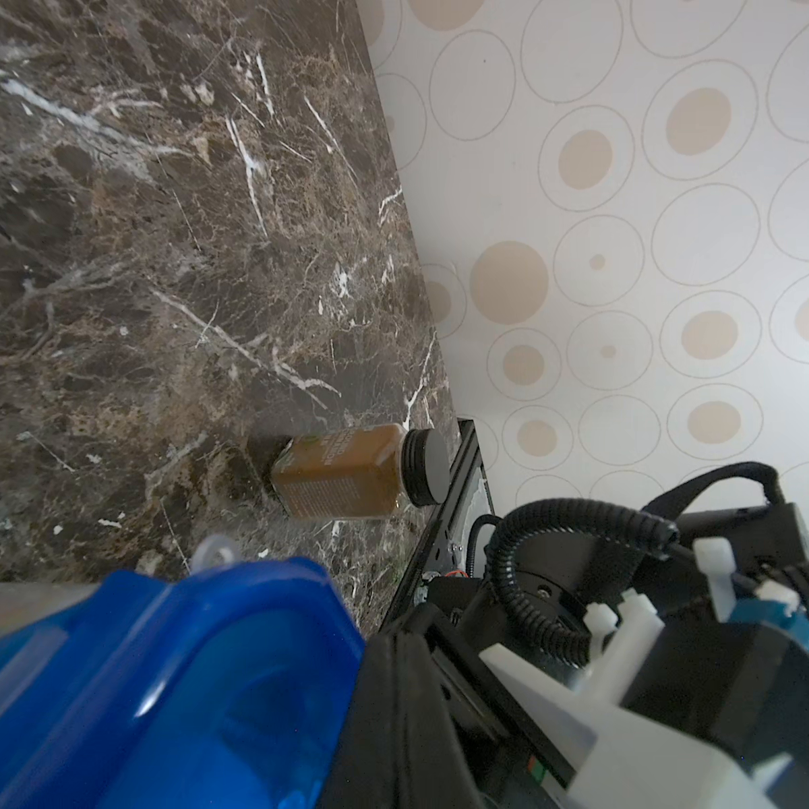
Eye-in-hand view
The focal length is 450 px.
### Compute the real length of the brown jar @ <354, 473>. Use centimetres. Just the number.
11.1

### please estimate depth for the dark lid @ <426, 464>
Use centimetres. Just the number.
25.1

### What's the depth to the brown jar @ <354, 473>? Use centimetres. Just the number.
26.3

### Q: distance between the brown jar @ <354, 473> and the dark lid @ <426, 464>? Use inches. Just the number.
1.7

